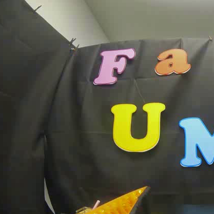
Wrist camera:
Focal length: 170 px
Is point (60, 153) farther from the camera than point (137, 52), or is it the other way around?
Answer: Point (137, 52).
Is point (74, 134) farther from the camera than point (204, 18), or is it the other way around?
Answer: Point (204, 18).
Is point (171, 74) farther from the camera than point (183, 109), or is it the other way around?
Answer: Point (171, 74).
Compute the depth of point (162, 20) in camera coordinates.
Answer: About 185.5 cm.
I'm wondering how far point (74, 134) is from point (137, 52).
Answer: Approximately 78.6 cm.
